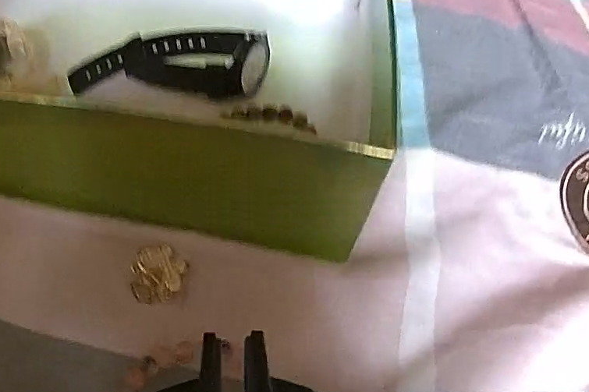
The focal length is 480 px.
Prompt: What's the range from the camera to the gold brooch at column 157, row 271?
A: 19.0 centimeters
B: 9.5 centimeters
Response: A

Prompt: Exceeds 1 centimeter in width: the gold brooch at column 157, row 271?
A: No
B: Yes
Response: B

